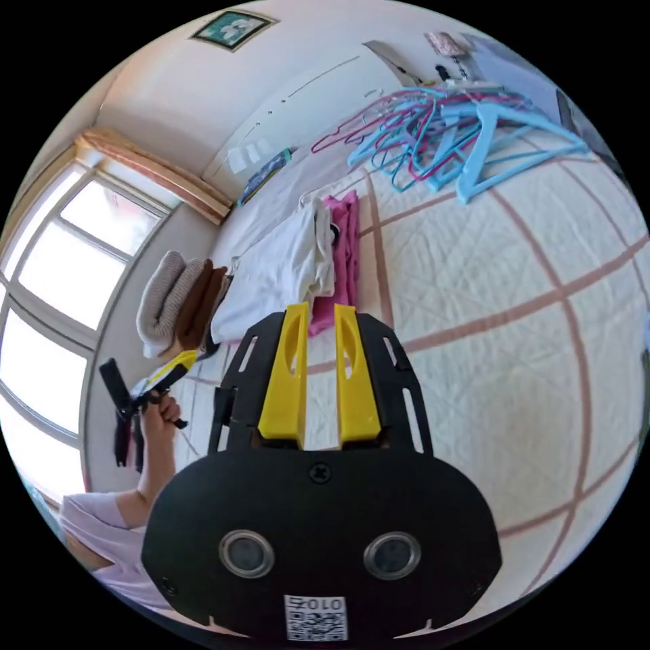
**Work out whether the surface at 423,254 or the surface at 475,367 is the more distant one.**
the surface at 423,254

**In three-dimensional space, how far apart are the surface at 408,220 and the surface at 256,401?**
about 0.213 m

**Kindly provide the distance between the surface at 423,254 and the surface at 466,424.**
about 0.138 m

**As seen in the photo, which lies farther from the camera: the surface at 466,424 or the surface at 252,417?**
the surface at 466,424

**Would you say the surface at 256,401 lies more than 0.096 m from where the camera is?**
nope

